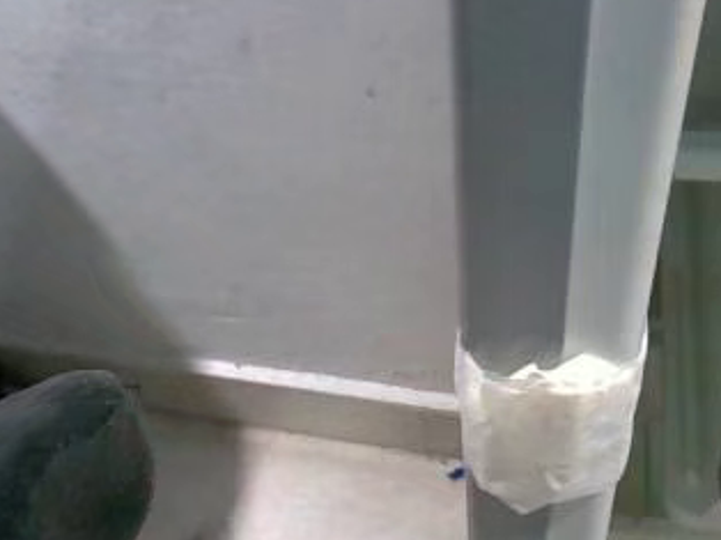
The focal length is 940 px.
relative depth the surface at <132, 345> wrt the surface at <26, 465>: 87 centimetres
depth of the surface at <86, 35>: 72 centimetres
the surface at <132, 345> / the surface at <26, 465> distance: 90 centimetres
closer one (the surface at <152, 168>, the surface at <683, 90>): the surface at <683, 90>
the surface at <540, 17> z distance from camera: 13 centimetres
